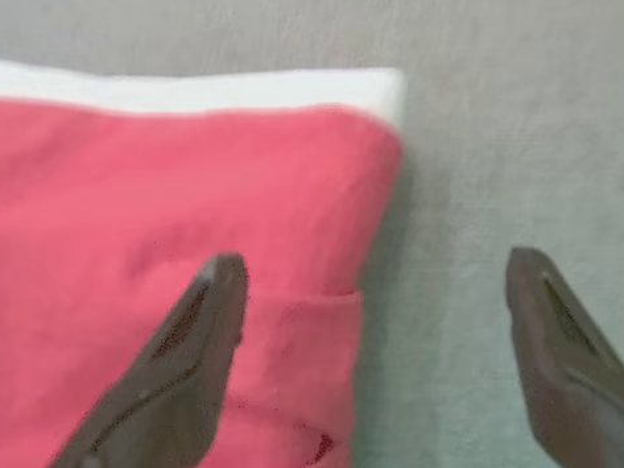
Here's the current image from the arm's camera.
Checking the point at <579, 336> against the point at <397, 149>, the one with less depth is the point at <579, 336>.
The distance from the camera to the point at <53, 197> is 7 inches.
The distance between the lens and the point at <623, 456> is 3 inches.
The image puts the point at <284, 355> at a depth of 5 inches.
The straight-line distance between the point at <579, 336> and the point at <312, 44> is 6 inches.
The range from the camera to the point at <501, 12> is 8 inches.
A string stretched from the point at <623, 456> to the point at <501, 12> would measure 7 inches.
